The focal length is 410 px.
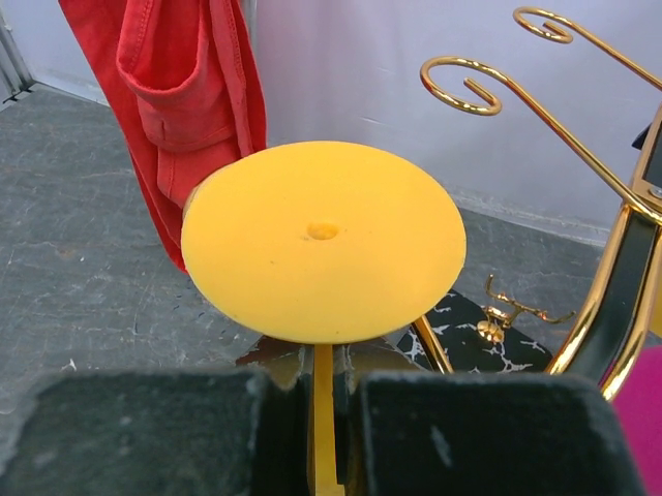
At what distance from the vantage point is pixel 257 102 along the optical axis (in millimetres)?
268

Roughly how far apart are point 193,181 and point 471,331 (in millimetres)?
313

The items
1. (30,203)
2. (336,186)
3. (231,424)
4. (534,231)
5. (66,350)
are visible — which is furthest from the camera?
(534,231)

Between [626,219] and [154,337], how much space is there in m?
0.39

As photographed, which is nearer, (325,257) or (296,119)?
(325,257)

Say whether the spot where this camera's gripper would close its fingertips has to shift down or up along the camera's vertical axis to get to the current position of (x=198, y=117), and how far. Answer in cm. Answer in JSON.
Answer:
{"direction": "up", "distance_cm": 9.0}

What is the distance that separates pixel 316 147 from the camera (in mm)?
130

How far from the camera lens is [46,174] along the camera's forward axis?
1.725ft

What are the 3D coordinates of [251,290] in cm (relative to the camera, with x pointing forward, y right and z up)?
(9.6, -1.9, -1.0)

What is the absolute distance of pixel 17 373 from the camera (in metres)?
0.36

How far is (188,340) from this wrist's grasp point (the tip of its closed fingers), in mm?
299

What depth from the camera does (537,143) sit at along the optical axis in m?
0.49

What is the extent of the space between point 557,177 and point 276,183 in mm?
506

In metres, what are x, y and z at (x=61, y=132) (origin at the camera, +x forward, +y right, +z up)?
(0.582, -0.392, 0.170)

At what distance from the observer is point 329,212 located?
0.12 metres

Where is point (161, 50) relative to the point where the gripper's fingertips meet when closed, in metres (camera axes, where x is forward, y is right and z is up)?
(0.049, -0.082, 0.116)

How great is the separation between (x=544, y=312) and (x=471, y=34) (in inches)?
12.68

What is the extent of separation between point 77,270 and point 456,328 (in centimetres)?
41.6

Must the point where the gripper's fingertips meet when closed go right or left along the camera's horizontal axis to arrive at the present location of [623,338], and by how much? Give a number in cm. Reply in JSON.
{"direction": "right", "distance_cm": 9.5}

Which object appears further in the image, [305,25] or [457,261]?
[305,25]

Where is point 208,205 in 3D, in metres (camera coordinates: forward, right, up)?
(0.114, -0.034, 0.012)

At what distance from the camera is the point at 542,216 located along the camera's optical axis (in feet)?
1.85

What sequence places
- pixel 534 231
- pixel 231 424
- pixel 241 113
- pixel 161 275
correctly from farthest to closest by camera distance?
pixel 534 231 → pixel 161 275 → pixel 241 113 → pixel 231 424

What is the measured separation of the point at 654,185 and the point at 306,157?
0.16m

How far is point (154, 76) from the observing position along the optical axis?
19.9cm

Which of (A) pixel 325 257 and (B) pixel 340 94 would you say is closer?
(A) pixel 325 257

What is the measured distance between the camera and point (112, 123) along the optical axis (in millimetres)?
609
